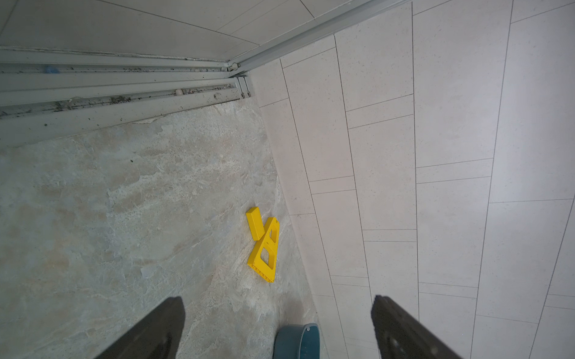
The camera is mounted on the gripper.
Of point (x=316, y=11) and point (x=378, y=83), the one in front from the camera's view is point (x=316, y=11).
The distance separating point (x=415, y=66) and point (x=378, y=83) is roughly 0.065 m.
Point (x=415, y=66) is at a depth of 0.408 m.
Looking through the camera, point (x=414, y=174) is about 0.477 m away.
Measured from the camera, point (x=484, y=242) is 0.484 m away.
Of the two, point (x=406, y=33) and point (x=222, y=276), the one nearest the camera is point (x=222, y=276).
